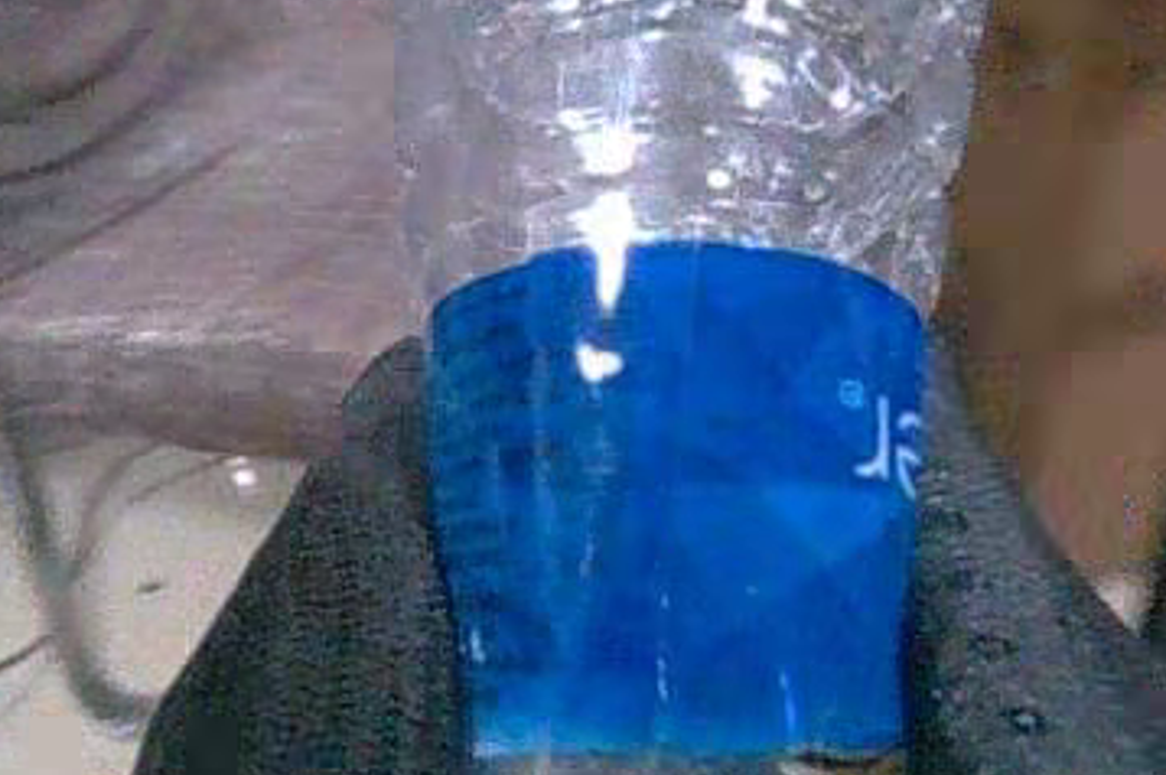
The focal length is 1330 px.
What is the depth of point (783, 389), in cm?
6.6
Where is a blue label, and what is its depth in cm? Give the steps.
Position in the image: (675, 447)
Endpoints: (677, 245), (677, 750)
Span in the image = 750 - 245 = 505 px
Actual span ≈ 2.5 cm
Depth = focal length * actual span / span in the image = 1330 * 2.5 / 505 = 6.6 cm
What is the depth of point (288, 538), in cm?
7.4
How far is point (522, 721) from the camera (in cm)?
6.7
